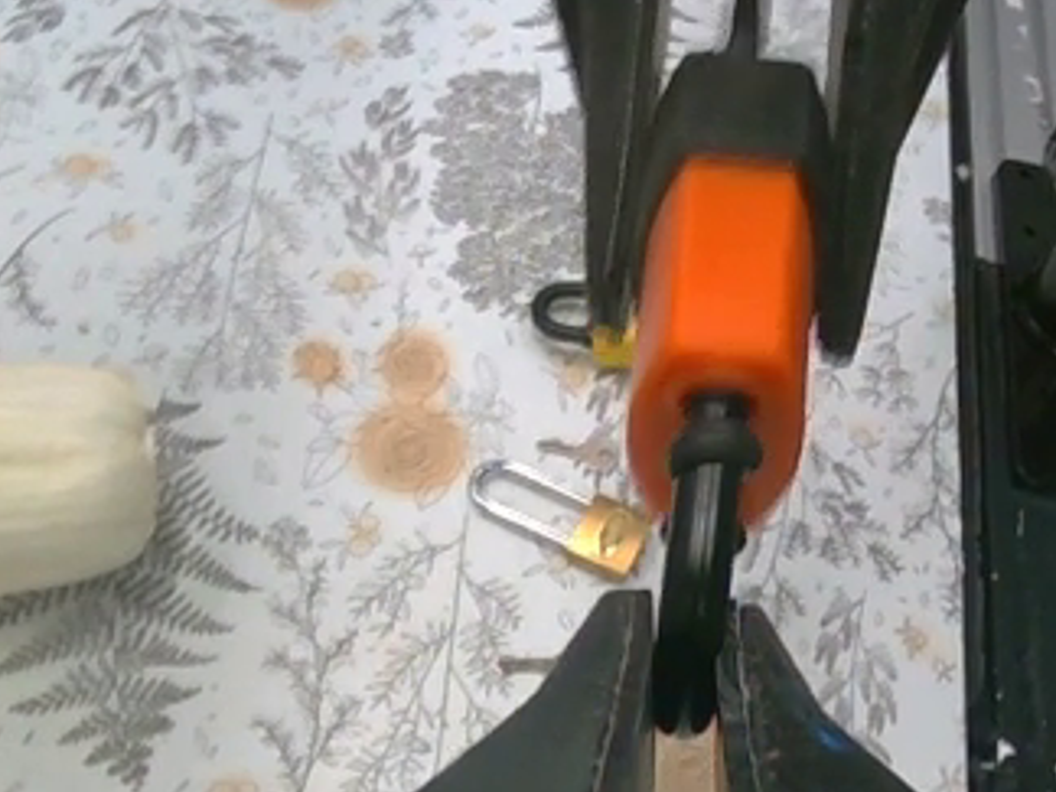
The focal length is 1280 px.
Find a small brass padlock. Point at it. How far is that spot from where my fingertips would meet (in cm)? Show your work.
Where the fingertips would meet: pixel (686, 626), depth ≈ 14.9 cm
Small brass padlock: pixel (611, 532), depth ≈ 51.0 cm
Ahead = object depth − fingertip depth = 51.0 − 14.9 = 36.1 cm
Right of the fingertips ≈ -3.3 cm
Down from the fingertips ≈ 0.6 cm
Distance = √(ahead² + right² + down²) = √(36.1² + (-3.3)² + 0.6²) = 36.3 cm
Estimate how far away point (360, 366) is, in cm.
53.4
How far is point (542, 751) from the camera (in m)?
0.10
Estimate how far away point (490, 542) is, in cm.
50.4
